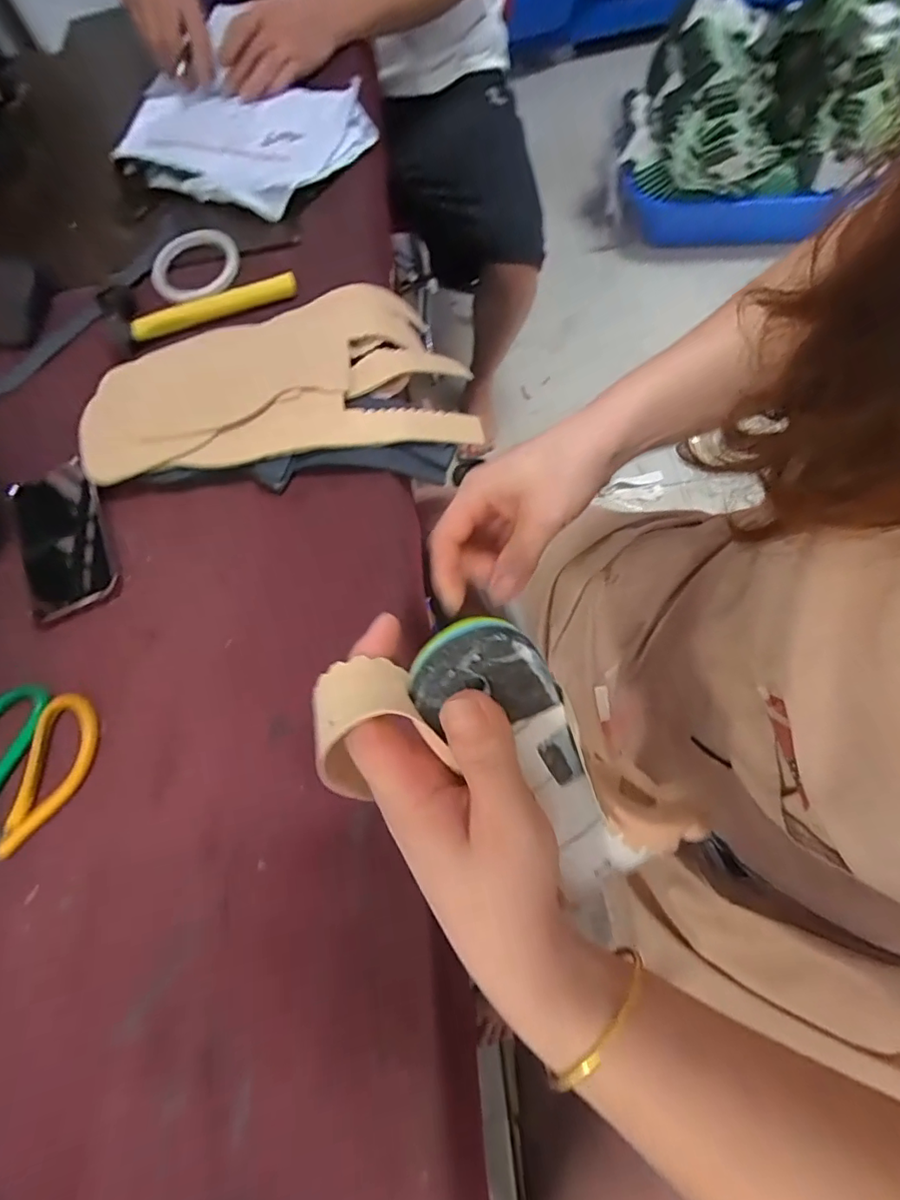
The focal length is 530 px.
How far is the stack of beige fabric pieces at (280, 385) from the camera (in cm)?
48.0
